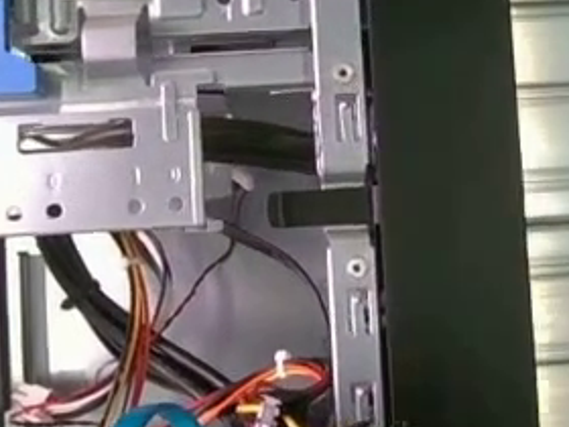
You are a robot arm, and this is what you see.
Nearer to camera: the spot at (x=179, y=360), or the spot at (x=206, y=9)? spot at (x=206, y=9)
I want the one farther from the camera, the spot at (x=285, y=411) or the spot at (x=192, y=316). spot at (x=192, y=316)
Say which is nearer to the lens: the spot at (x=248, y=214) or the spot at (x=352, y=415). spot at (x=352, y=415)
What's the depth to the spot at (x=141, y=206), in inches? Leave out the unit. 8.0
